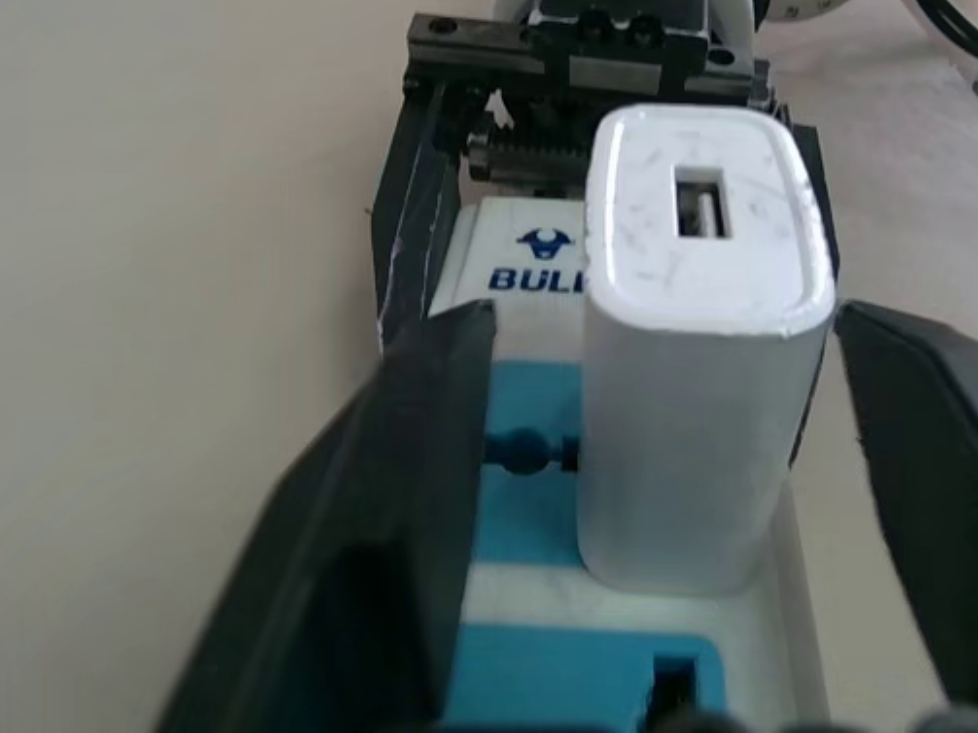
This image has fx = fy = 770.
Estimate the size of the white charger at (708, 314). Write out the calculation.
True size ≈ 6.8 cm
Opposite edges: (699, 594), (715, 108)
Apparent size = √((715 − 699)² + (594 − 108)²) = 486 px
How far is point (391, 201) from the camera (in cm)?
15.4
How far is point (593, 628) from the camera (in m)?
0.108
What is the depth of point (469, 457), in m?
0.098
